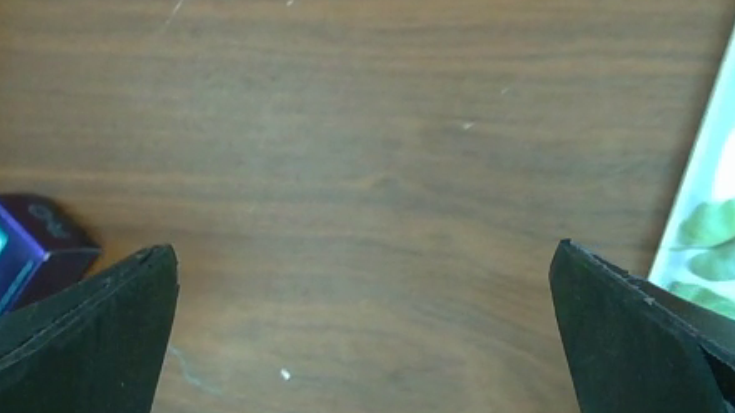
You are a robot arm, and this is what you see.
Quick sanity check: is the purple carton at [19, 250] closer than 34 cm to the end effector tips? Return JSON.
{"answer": true}
